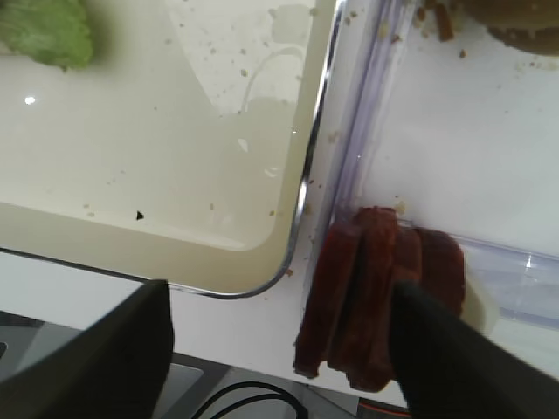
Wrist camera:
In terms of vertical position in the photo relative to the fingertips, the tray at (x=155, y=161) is further up.
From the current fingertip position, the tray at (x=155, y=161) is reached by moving 5.6 cm to the left, 1.8 cm up and 8.6 cm forward.
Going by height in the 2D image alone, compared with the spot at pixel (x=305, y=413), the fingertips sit higher.
